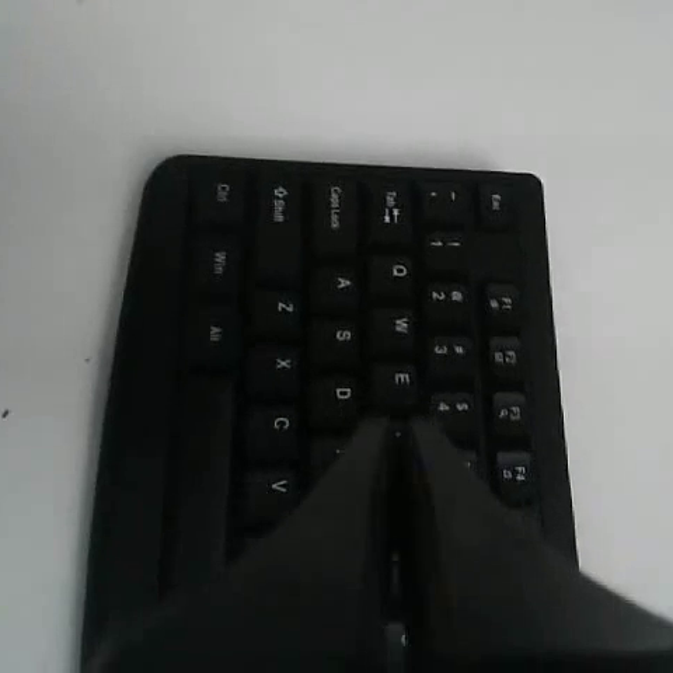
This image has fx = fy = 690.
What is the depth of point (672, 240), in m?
0.28
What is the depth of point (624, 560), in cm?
24.0
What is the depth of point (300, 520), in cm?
8.0
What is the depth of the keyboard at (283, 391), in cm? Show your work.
Actual size ≈ 14.6 cm
Edges: (107, 408), (555, 366)
Apparent size = sqrt((555 - 107)^2 + (408 - 366)^2) = 450 px
Distance from the camera = focal length * actual size / apparent size = 690 * 14.6 / 450 = 22.4 cm
